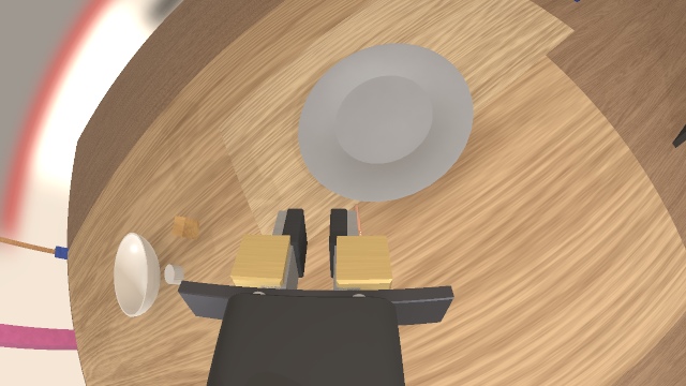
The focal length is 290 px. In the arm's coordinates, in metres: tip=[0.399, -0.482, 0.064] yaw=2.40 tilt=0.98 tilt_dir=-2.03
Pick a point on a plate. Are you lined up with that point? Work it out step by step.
Plate: at (385, 122)
Where the gripper would land if lowered straight down: (387, 248)
Error right in the picture ≈ 0.006 m
Error up in the picture ≈ 0.126 m
Picture right, in the arm's axes = (cos(yaw), sin(yaw)) = (cos(2.40), sin(2.40)) = (-0.737, 0.675)
Picture up, in the arm's axes = (-sin(yaw), cos(yaw)) = (-0.675, -0.737)
Move = error right × picture right + error up × picture up = 0.006 × (-0.737, 0.675) + 0.126 × (-0.675, -0.737) = (-0.089, -0.089) m
New position = tip + move = (0.399, -0.482) + (-0.089, -0.089) = (0.310, -0.571) m
Length of the move = √((-0.089)² + (-0.089)²) = 0.126 m
Lined up (within 0.02 m)? 0.126 ≥ 0.02, so no
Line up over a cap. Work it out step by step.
Cap: at (174, 273)
Where the gripper would land if lowered straight down: (387, 248)
Error right in the picture ≈ -0.289 m
Error up in the picture ≈ -0.034 m
Picture right, in the arm's axes = (cos(yaw), sin(yaw)) = (cos(2.40), sin(2.40)) = (-0.737, 0.675)
Picture up, in the arm's axes = (-sin(yaw), cos(yaw)) = (-0.675, -0.737)
Move = error right × picture right + error up × picture up = -0.289 × (-0.737, 0.675) + (-0.034) × (-0.675, -0.737) = (0.236, -0.170) m
New position = tip + move = (0.399, -0.482) + (0.236, -0.170) = (0.635, -0.652) m
Length of the move = √(0.236² + (-0.170)²) = 0.291 m
Lined up already (within 0.02 m)? 0.291 ≥ 0.02, so no
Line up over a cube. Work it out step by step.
Cube: at (185, 227)
Where the gripper would land if lowered straight down: (387, 248)
Error right in the picture ≈ -0.260 m
Error up in the picture ≈ 0.029 m
Picture right, in the arm's axes = (cos(yaw), sin(yaw)) = (cos(2.40), sin(2.40)) = (-0.737, 0.675)
Picture up, in the arm's axes = (-sin(yaw), cos(yaw)) = (-0.675, -0.737)
Move = error right × picture right + error up × picture up = -0.260 × (-0.737, 0.675) + 0.029 × (-0.675, -0.737) = (0.172, -0.197) m
New position = tip + move = (0.399, -0.482) + (0.172, -0.197) = (0.571, -0.679) m
Length of the move = √(0.172² + (-0.197)²) = 0.262 m
Lined up already (within 0.02 m)? 0.262 ≥ 0.02, so no
